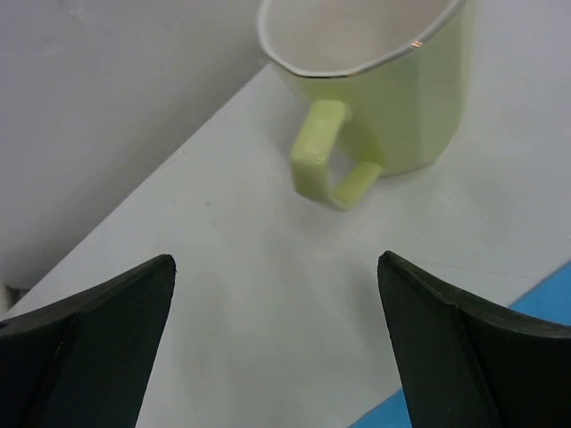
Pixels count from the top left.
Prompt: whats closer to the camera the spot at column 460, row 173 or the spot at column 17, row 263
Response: The spot at column 460, row 173

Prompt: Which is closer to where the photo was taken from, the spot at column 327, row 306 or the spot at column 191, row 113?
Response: The spot at column 327, row 306

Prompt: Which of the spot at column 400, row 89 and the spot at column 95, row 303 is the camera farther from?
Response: The spot at column 400, row 89

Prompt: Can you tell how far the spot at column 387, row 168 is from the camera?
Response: 7.6 inches

